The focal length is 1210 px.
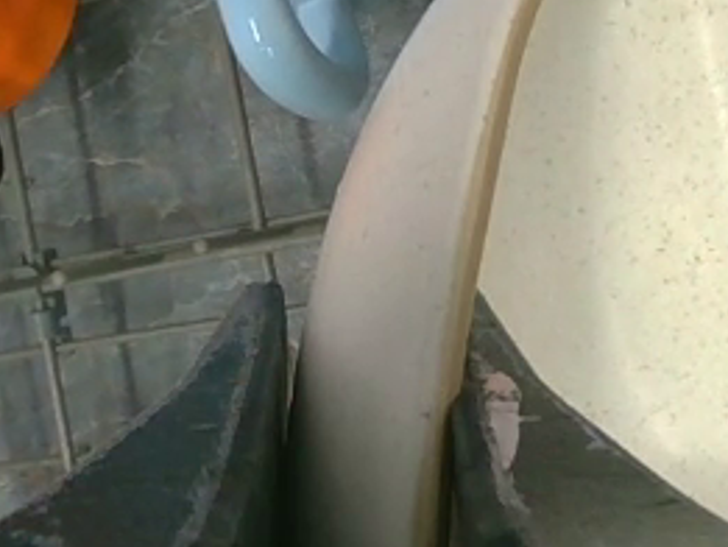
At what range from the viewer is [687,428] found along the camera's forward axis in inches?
6.93

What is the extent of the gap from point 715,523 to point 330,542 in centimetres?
4.0

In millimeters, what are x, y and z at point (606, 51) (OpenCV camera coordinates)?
(33, -30, 162)

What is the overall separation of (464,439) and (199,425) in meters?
0.021

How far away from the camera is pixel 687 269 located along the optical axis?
173 mm

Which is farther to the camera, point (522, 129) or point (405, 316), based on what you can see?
point (522, 129)

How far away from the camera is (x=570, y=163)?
16.3cm

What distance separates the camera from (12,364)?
1.545 ft

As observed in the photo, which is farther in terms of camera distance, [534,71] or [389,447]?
[534,71]

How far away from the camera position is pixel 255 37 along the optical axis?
276 mm

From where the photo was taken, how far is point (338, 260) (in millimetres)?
117

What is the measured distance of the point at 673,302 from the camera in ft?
0.568

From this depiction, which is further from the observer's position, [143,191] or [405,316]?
[143,191]

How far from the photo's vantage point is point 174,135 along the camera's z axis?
0.436 metres

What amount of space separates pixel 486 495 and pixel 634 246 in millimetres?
92

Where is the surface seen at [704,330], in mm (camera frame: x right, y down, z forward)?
(49, 8, 175)
